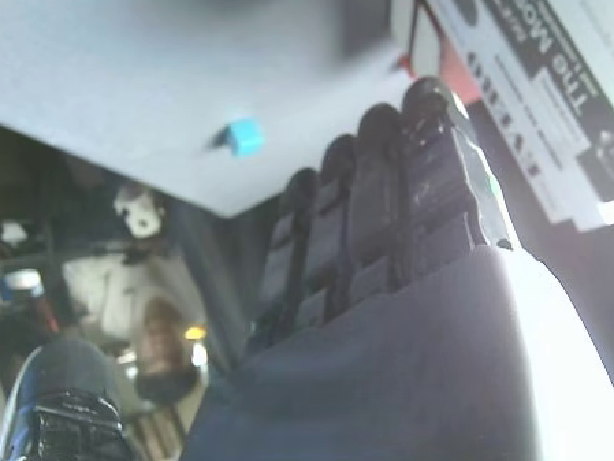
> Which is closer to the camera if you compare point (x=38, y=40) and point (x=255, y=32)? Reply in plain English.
Between point (x=38, y=40) and point (x=255, y=32), the one that comes first in depth is point (x=38, y=40).
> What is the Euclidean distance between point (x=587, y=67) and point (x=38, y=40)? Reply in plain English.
In the real scene, point (x=587, y=67) and point (x=38, y=40) are separated by 31.3 cm, point to point.
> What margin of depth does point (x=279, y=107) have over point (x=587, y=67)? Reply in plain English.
In this image, point (x=279, y=107) is behind point (x=587, y=67) by roughly 33.0 cm.
